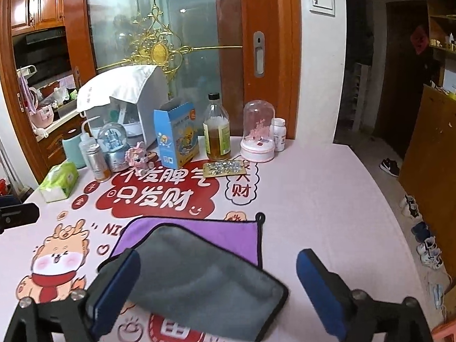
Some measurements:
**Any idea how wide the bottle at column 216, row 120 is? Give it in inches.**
2.8 inches wide.

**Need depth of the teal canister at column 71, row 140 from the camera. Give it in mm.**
Maybe 592 millimetres.

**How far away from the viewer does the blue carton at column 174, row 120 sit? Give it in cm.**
The blue carton at column 174, row 120 sits about 51.9 centimetres away.

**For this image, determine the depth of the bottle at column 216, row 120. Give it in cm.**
Approximately 54.8 centimetres.

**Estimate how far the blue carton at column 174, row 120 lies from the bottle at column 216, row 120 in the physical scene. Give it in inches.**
4.5 inches or so.

